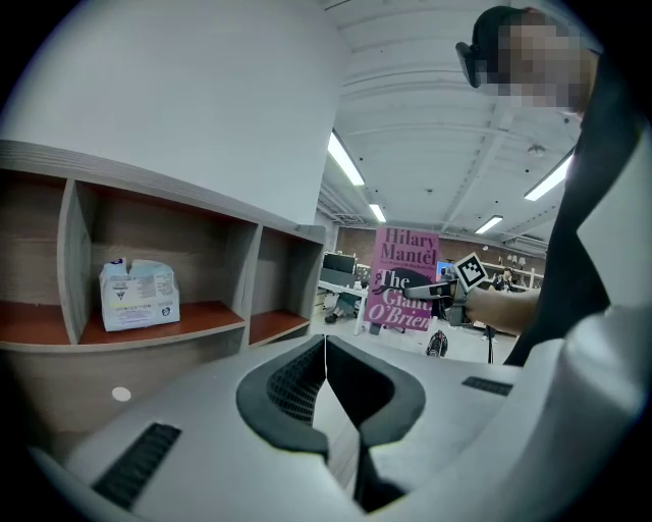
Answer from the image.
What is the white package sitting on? A reddish-brown shelf
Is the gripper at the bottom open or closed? Closed, or nearly so
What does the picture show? A robot gripper's fisheye view of a room with a wooden shelf unit holding a white package, and a person in a dark cap beside a pink book held up by another gripper.
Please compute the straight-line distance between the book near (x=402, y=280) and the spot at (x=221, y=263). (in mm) 457 mm
